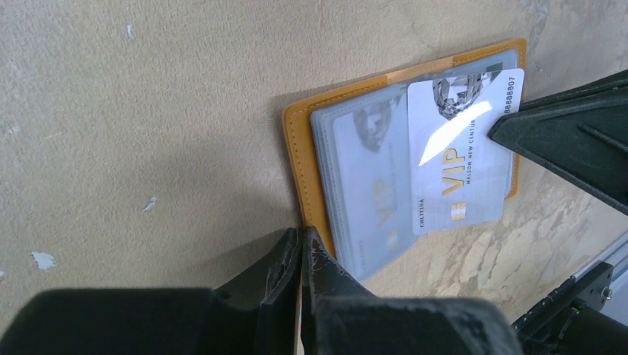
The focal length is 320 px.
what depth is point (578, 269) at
36.3cm
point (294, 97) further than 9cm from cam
yes
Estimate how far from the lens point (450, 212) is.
17.4cm
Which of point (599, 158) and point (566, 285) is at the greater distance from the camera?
point (566, 285)
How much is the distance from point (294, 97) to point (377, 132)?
4.0cm
